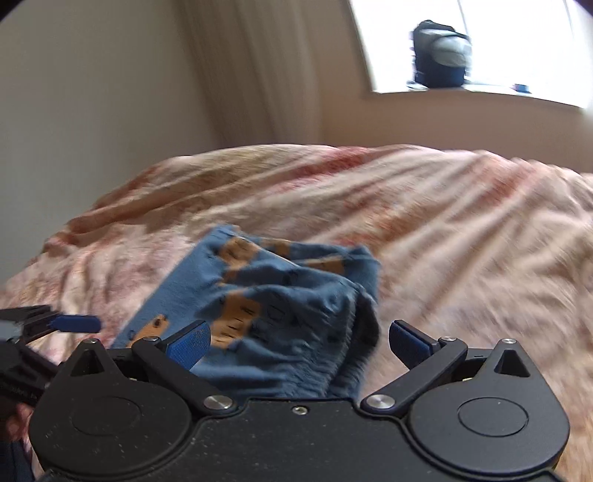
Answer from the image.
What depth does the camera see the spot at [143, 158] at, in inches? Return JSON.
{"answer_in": 67.6}
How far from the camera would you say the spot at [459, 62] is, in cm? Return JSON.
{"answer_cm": 104.7}
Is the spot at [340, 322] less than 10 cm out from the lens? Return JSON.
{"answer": false}
